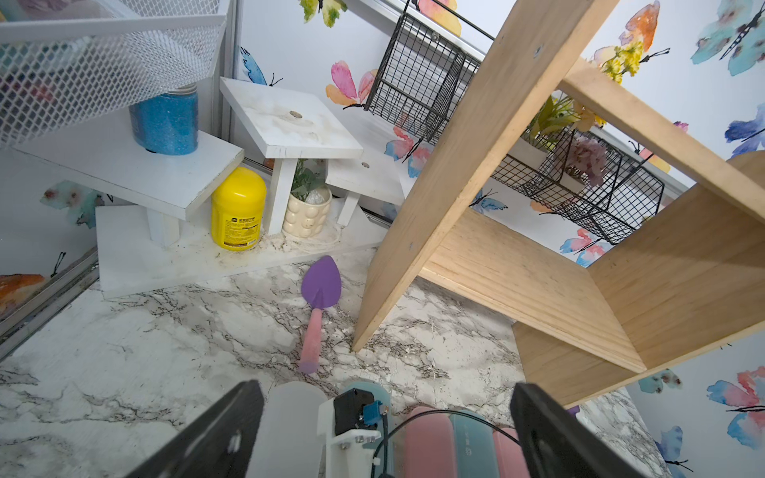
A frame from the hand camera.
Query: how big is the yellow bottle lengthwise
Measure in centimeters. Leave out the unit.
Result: 12.8
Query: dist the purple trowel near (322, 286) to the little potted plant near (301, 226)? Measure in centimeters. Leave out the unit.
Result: 11.5
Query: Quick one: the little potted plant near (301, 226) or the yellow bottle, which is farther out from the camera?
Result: little potted plant
